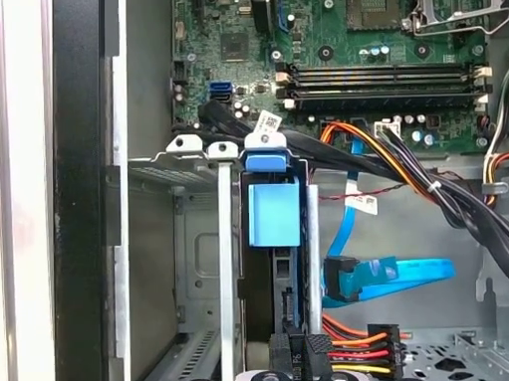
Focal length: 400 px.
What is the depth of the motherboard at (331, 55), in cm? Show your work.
Physical size ≈ 24.6 cm
Endpoints: (175, 55), (485, 55)
Size in the image = 485 − 175 = 310 px
Distance = focal length × physical size ÷ size in the image = 400 × 24.6 ÷ 310 = 31.7 cm
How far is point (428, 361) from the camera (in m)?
0.281
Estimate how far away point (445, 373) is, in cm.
25.9
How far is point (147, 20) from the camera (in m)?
0.254
